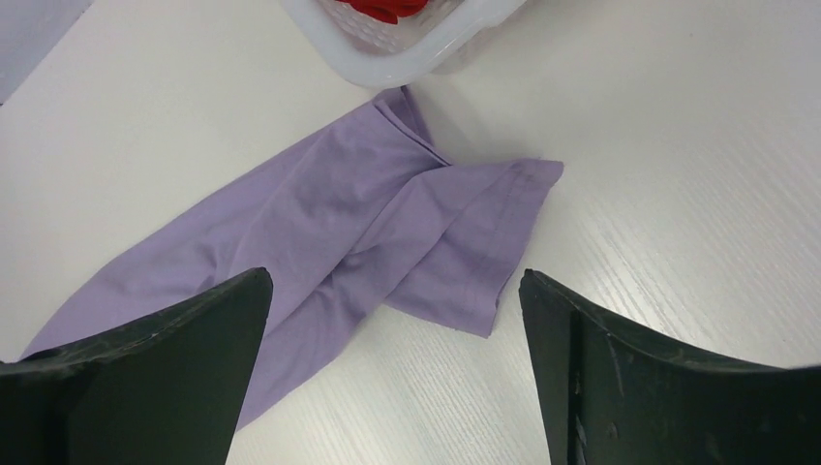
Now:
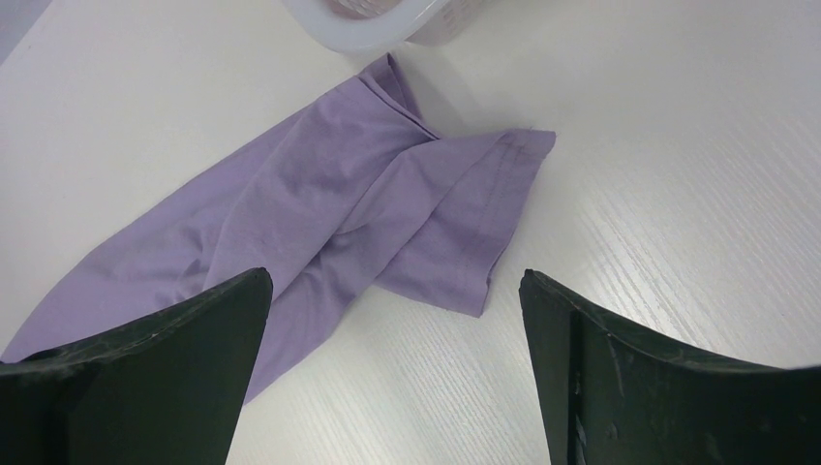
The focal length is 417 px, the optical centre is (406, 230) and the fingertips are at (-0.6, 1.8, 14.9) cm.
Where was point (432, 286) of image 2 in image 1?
[441, 306]
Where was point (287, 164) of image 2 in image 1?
[303, 186]
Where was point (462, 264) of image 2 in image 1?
[471, 286]
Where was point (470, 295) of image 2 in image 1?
[478, 316]
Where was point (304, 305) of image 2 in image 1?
[315, 323]
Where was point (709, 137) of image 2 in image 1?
[711, 166]
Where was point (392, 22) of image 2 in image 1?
[412, 60]
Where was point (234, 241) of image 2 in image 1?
[249, 260]
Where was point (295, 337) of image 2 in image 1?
[306, 354]
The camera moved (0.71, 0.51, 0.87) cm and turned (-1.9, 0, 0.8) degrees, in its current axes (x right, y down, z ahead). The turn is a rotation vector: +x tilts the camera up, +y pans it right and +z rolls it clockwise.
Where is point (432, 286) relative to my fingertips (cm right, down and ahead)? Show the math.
In image 1: (441, 306)
Lens distortion: small
Corrected for the turn = (441, 306) rotated by (1.9, 0, -0.8) degrees = (442, 291)
Shift in x = 442 - 432 = 10 px
Pixels from centre = 442 - 406 = 36 px
Depth = (focal length * move right - pixels from centre * move ahead) / shift = (417 * 0.71 - 36 * 0.87) / 10 = (296.07 - 31.32) / 10 = 264.75 / 10 = 26.5 cm
Right of the camera = (x - centre x) * depth / focal length = (432 - 406) * 26.5 / 417 = 1.7 cm
Down from the camera = (y - centre y) * depth / focal length = (286 - 230) * 26.5 / 417 = 3.6 cm
Offset = (right, down, depth) - fingertips = (1.7, 3.6, 26.5) - (-0.6, 1.8, 14.9) = (2.3, 1.8, 11.6) cm
Between the fingers? no
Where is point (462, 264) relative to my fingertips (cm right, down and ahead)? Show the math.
In image 1: (471, 286)
Lens distortion: small
Corrected for the turn = (471, 286) rotated by (1.9, 0, -0.8) degrees = (471, 271)
Shift in x = 471 - 462 = 9 px, too small to triangulate
Depth ≈ 26.1 cm
Right of the camera = (x - centre x) * depth / focal length = (462 - 406) * 26.1 / 417 = 3.5 cm
Down from the camera = (y - centre y) * depth / focal length = (264 - 230) * 26.1 / 417 = 2.1 cm
Offset = (right, down, depth) - fingertips = (3.5, 2.1, 26.1) - (-0.6, 1.8, 14.9) = (4.1, 0.3, 11.2) cm
Between the fingers? no
